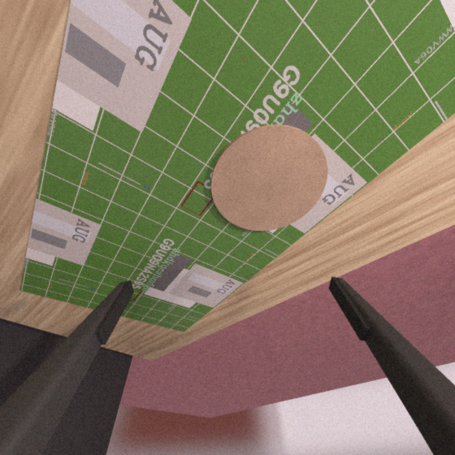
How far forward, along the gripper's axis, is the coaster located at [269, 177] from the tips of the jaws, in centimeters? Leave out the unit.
7.9

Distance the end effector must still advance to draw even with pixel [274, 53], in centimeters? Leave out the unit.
6.5

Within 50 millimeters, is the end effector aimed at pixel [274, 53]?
No.

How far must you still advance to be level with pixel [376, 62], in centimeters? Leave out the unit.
6.9

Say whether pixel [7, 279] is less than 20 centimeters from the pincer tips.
No.

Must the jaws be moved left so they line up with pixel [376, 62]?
No.

